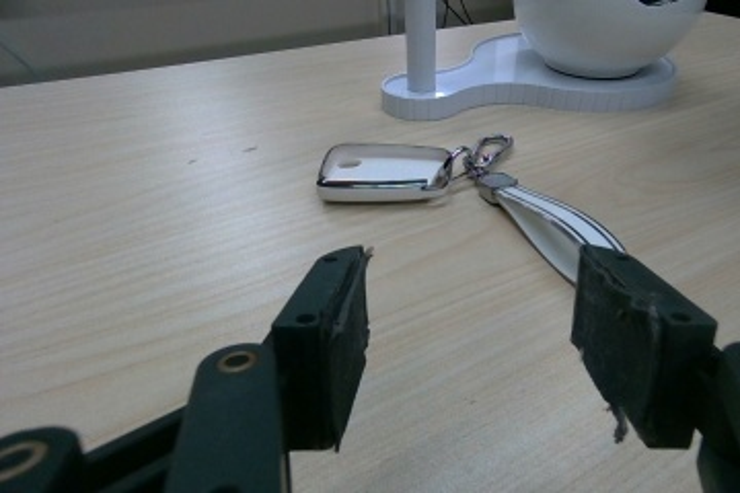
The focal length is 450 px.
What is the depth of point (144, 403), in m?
0.138
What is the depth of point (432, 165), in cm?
22.7
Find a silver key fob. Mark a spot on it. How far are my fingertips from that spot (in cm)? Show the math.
Where the fingertips would meet: at (476, 271), depth ≈ 11.2 cm
Silver key fob: at (371, 171), depth ≈ 22.2 cm
Ahead = object depth − fingertip depth = 22.2 − 11.2 = 11.0 cm
Right of the fingertips ≈ -4.2 cm
Down from the fingertips ≈ -4.3 cm
Straight-line distance = √(ahead² + right² + down²) = √(11.0² + (-4.2)² + (-4.3)²) = 12.5 cm
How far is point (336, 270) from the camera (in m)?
0.087
